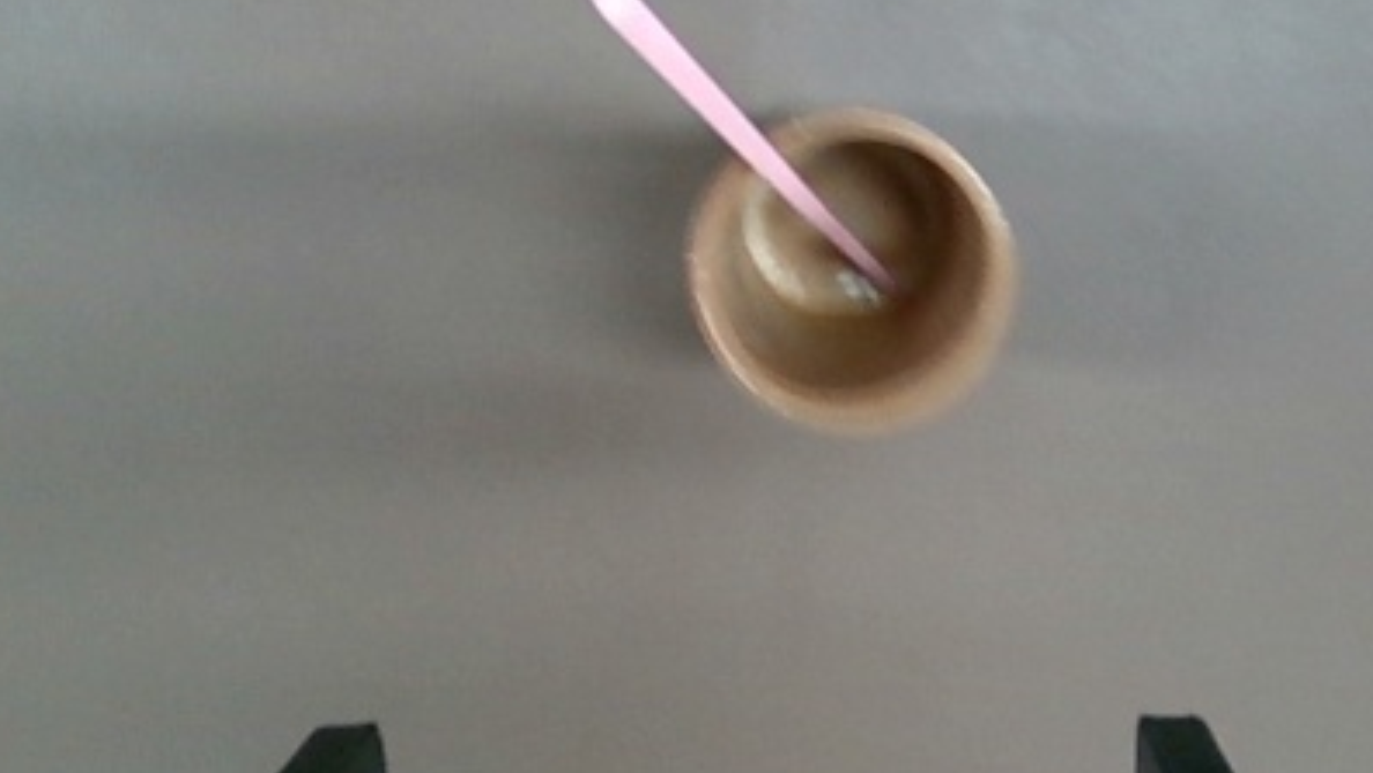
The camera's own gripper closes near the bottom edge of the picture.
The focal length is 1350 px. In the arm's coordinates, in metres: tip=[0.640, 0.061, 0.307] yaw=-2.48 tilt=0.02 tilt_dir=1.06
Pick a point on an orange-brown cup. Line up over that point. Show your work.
Orange-brown cup: pixel (847, 358)
Where the gripper would land: (825, 359)
Offset right in the image ≈ 0.006 m
Offset up in the image ≈ -0.002 m
Image right, in the arm's axes = (cos(yaw), sin(yaw)) = (cos(-2.48), sin(-2.48)) = (-0.789, -0.614)
Image up, in the arm's axes = (-sin(yaw), cos(yaw)) = (0.614, -0.789)
Move = offset right × image right + offset up × image up = 0.006 × (-0.789, -0.614) + (-0.002) × (0.614, -0.789) = (-0.006, -0.002) m
Target = tip + move = (0.640, 0.061) + (-0.006, -0.002) = (0.634, 0.059) m
Length of the move = √((-0.006)² + (-0.002)²) = 0.006 m
Lined up already (within 0.02 m)? 0.006 < 0.02, so yes
